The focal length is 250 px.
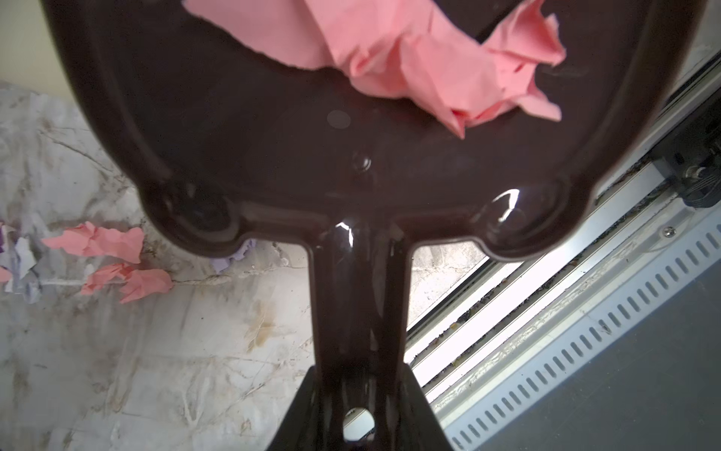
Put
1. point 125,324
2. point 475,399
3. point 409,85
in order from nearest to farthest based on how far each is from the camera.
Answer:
point 409,85 → point 475,399 → point 125,324

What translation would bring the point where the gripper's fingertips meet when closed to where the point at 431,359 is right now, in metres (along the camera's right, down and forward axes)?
(0.082, 0.070, 0.176)

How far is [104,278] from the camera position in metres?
0.257

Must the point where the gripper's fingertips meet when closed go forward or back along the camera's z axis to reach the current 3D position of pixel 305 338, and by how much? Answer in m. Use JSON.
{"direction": "forward", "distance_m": 0.182}

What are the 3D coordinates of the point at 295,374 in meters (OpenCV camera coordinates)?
(-0.068, 0.141, 0.281)

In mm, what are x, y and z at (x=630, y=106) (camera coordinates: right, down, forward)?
(73, -33, 67)

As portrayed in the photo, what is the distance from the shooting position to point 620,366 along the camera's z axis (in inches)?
10.02

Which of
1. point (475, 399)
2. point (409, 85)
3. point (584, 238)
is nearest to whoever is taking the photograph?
point (409, 85)

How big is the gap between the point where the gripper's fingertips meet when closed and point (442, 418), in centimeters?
24.1

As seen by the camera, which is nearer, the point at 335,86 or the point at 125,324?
the point at 335,86

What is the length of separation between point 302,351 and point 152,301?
0.583 feet

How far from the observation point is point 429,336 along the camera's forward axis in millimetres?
267

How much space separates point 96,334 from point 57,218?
0.130 metres

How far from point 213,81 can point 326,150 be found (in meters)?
0.035

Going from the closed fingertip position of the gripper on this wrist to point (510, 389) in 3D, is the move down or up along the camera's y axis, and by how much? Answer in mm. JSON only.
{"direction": "down", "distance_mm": 97}

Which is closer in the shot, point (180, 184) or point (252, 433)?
point (180, 184)

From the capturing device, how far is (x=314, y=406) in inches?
2.57

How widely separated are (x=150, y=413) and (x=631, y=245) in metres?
0.548

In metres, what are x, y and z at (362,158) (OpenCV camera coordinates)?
(0.002, -0.021, 0.071)

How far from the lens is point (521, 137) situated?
0.231ft

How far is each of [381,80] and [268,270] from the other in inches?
9.54

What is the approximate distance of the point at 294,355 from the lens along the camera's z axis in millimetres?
279

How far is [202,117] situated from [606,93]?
111 mm

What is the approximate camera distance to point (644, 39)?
0.214 ft

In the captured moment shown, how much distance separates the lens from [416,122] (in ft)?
0.226

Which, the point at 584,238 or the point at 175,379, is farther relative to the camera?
the point at 175,379

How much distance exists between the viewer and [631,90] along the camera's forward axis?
67mm
